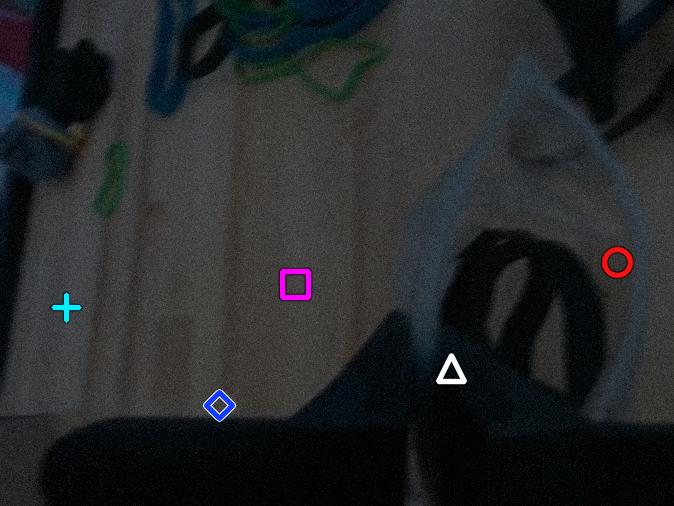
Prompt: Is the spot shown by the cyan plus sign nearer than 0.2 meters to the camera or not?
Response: no

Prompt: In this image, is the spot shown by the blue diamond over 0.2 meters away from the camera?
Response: yes

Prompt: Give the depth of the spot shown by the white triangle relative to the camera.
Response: approx. 0.074 meters

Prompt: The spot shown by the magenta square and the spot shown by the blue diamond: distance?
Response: approx. 0.100 meters

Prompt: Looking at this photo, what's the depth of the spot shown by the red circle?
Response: approx. 0.203 meters

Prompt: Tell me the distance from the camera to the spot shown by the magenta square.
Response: approx. 0.299 meters

